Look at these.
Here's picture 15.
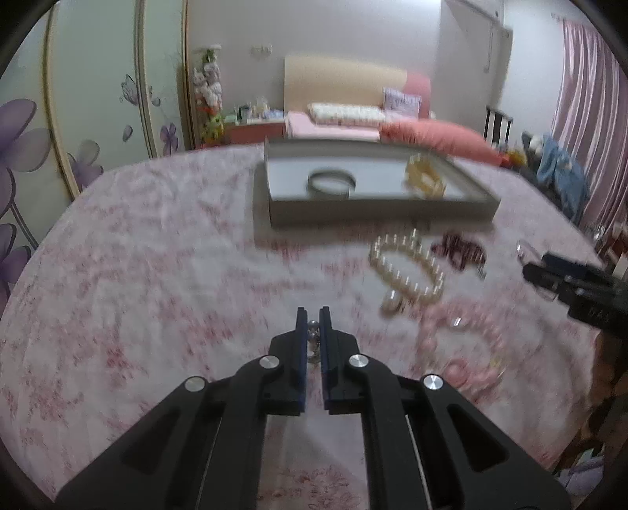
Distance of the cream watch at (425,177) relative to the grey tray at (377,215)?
roughly 0.15 m
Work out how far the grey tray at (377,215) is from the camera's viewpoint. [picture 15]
roughly 0.25 m
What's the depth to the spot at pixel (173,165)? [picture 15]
roughly 0.36 m
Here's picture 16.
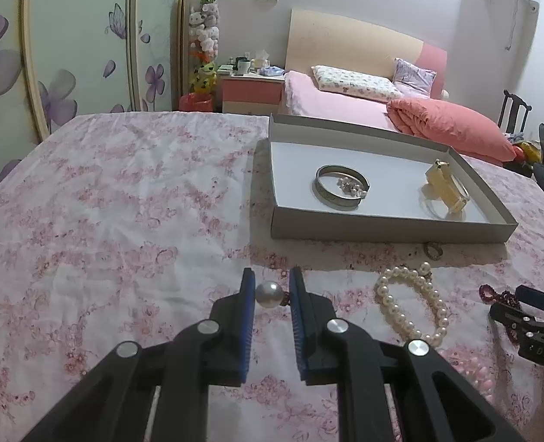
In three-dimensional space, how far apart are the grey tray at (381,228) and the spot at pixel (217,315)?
roughly 0.18 m
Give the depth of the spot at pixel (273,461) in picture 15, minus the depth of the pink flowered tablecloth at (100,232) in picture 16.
-0.11 m
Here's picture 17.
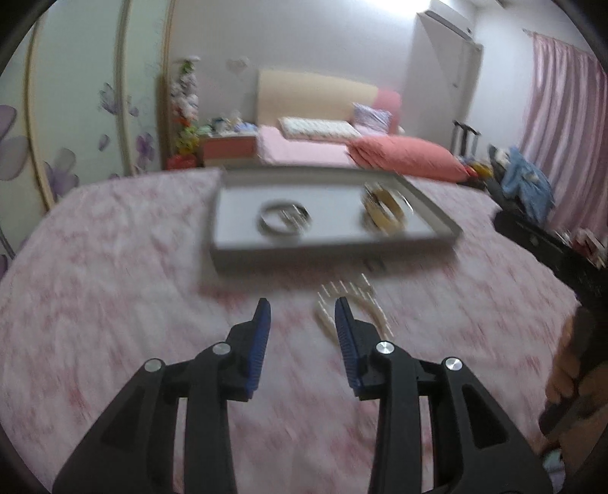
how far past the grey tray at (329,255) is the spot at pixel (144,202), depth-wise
roughly 0.07 m
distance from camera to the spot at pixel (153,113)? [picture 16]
roughly 0.42 m
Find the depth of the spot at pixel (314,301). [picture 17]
roughly 0.21 m
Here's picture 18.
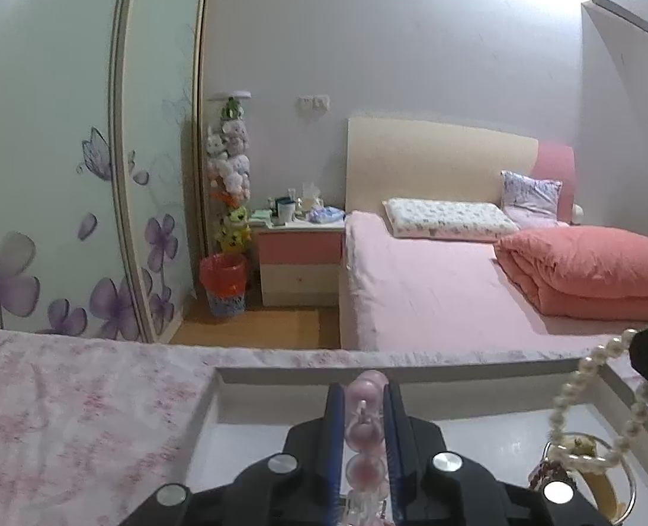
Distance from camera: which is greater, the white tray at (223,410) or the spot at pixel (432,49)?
the spot at pixel (432,49)
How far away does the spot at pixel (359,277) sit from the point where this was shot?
roughly 1.31 m
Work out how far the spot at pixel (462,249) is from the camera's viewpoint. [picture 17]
roughly 0.30 m
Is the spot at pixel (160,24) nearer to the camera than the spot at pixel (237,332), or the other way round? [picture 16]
the spot at pixel (237,332)
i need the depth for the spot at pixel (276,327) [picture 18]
roughly 1.80 m
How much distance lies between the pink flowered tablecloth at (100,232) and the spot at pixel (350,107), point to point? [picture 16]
roughly 1.55 m
